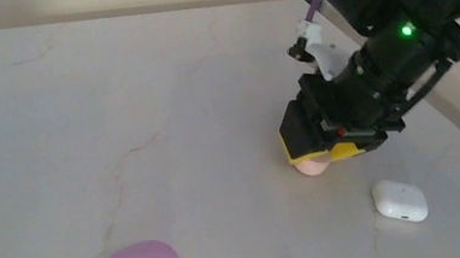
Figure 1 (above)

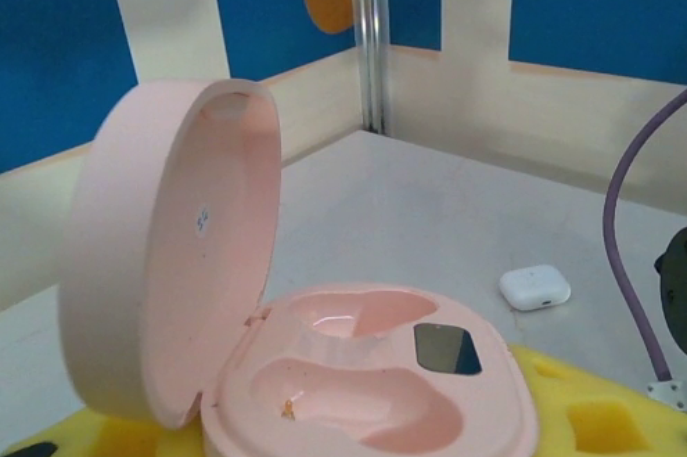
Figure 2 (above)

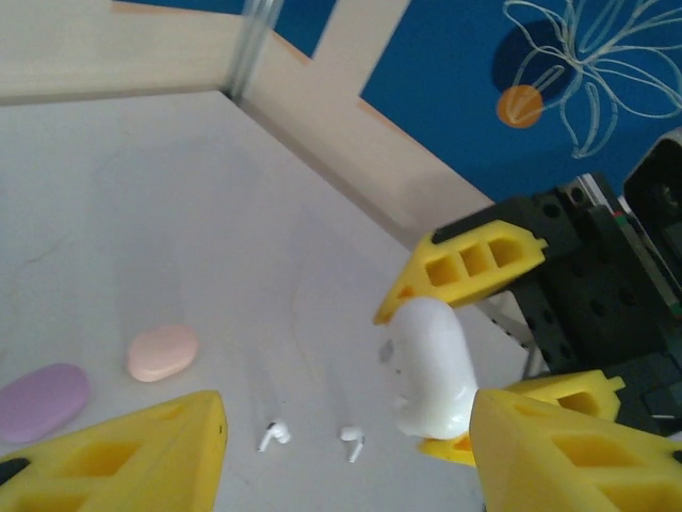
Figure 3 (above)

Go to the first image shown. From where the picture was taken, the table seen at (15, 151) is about 0.430 m away.
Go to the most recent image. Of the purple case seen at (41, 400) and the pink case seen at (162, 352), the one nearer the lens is the purple case.
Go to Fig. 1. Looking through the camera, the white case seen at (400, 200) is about 0.500 m away.
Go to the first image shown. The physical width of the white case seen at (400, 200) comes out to 0.040 m.
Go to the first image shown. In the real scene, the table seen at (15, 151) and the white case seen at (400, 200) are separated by 0.384 m, point to point.
